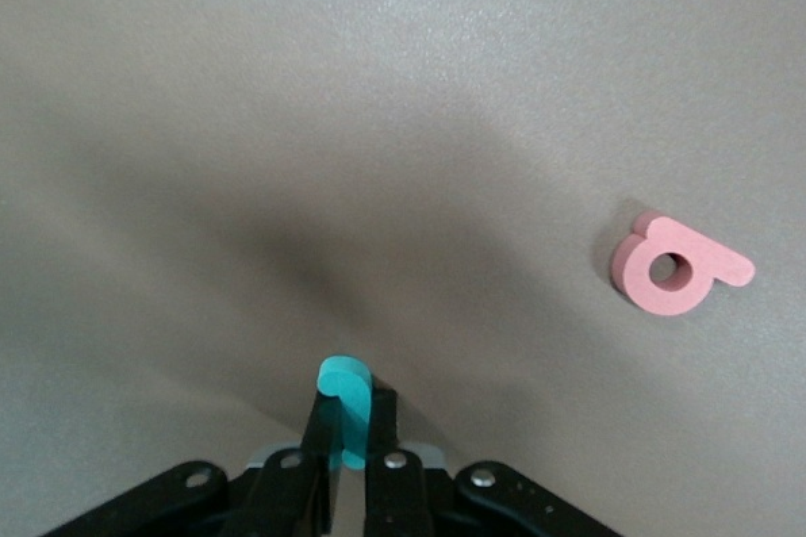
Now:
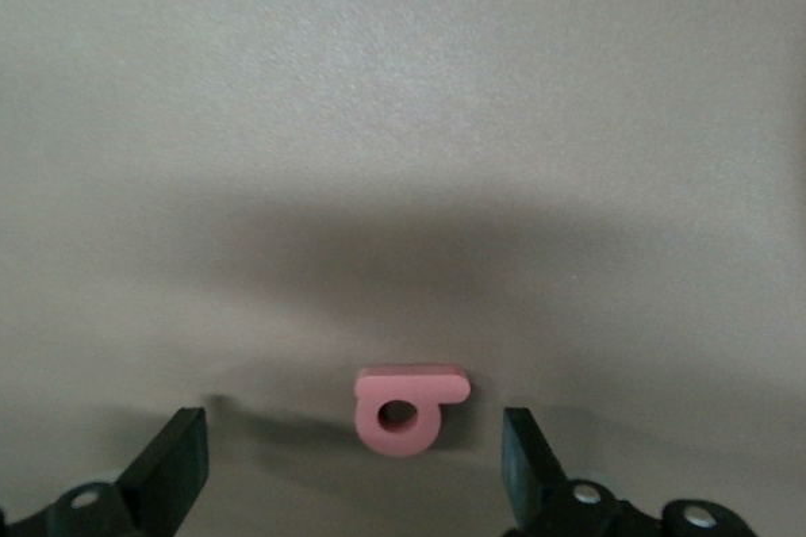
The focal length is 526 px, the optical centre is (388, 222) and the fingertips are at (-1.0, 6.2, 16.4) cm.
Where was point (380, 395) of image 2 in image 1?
[668, 242]
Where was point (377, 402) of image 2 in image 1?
[662, 247]
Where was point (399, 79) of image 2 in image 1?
out of view
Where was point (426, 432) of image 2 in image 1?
[687, 298]
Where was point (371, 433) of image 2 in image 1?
[636, 275]
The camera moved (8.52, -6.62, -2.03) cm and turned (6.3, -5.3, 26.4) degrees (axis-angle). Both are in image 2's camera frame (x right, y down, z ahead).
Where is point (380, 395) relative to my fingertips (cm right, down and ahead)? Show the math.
Match in image 1: (668, 242)
Lens distortion: small
With the camera's turn undone = (668, 242) rotated by (-6.3, 5.3, -26.4) degrees = (723, 156)
Disparity in x = 723 - 380 = 343 px
Pixels from centre = 723 - 388 = 335 px
Depth = (focal length * move right - pixels from centre * move ahead) / disparity = (526 * 8.52 - 335 * (-2.03)) / 343 = (4481.52 - (-680.05)) / 343 = 5161.57 / 343 = 15.0 cm
Right of the camera = (x - centre x) * depth / focal length = (380 - 388) * 15.0 / 526 = -0.2 cm
Down from the camera = (y - centre y) * depth / focal length = (395 - 222) * 15.0 / 526 = 4.9 cm
Offset = (right, down, depth) - fingertips = (-0.2, 4.9, 15.0) - (-1.0, 6.2, 16.4) = (0.8, -1.3, -1.4) cm
Between the fingers? maybe
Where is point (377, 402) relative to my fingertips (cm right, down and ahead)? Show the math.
Match in image 1: (662, 247)
Lens distortion: small
With the camera's turn undone = (662, 247) rotated by (-6.3, 5.3, -26.4) degrees = (720, 163)
Disparity in x = 720 - 377 = 343 px
Pixels from centre = 720 - 388 = 332 px
Depth = (focal length * move right - pixels from centre * move ahead) / disparity = (526 * 8.52 - 332 * (-2.03)) / 343 = (4481.52 - (-673.96)) / 343 = 5155.48 / 343 = 15.0 cm
Right of the camera = (x - centre x) * depth / focal length = (377 - 388) * 15.0 / 526 = -0.3 cm
Down from the camera = (y - centre y) * depth / focal length = (402 - 222) * 15.0 / 526 = 5.1 cm
Offset = (right, down, depth) - fingertips = (-0.3, 5.1, 15.0) - (-1.0, 6.2, 16.4) = (0.7, -1.1, -1.4) cm
Between the fingers? maybe
